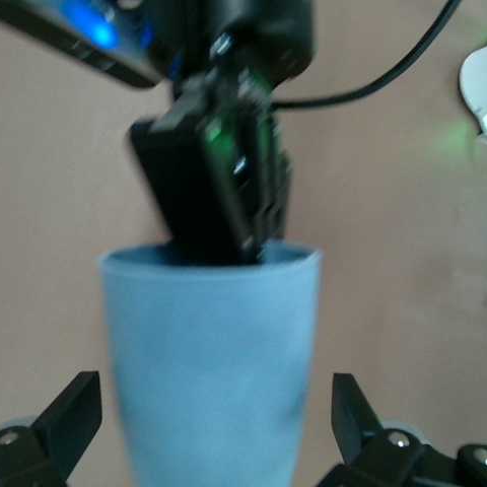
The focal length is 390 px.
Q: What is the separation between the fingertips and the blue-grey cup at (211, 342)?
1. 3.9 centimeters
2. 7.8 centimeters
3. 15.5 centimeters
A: 1
